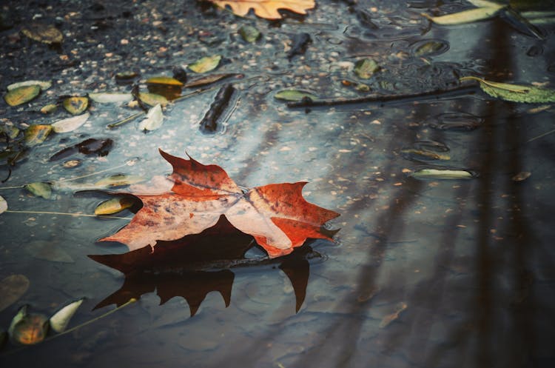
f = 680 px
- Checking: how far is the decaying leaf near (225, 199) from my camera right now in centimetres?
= 42.6
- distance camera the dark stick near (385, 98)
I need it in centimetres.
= 53.1
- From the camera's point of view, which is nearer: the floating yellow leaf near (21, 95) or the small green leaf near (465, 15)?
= floating yellow leaf
